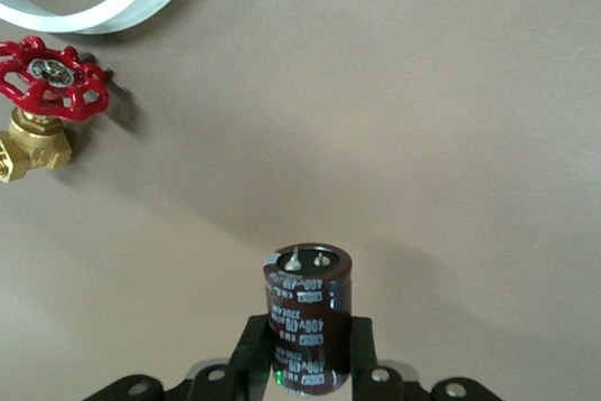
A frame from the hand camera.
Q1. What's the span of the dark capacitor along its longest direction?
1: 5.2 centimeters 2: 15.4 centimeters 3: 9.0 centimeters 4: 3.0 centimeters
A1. 1

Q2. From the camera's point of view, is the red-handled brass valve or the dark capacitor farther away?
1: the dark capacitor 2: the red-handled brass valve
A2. 2

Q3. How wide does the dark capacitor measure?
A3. 2.8 centimeters

